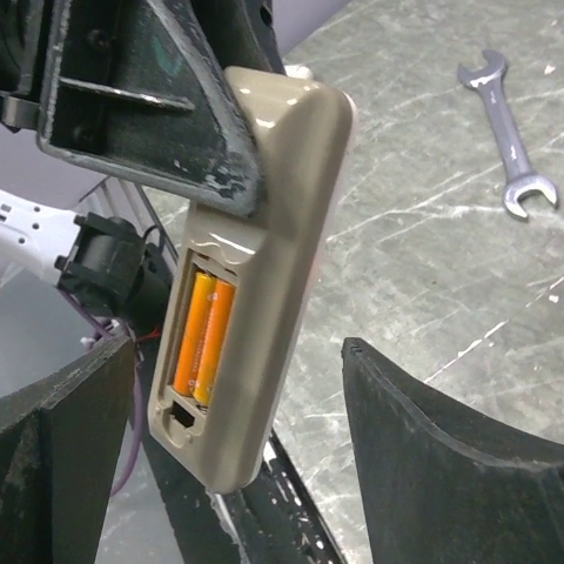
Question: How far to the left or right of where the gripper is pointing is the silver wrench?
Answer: 25.1 cm right

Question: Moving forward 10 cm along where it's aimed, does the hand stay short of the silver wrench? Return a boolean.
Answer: True

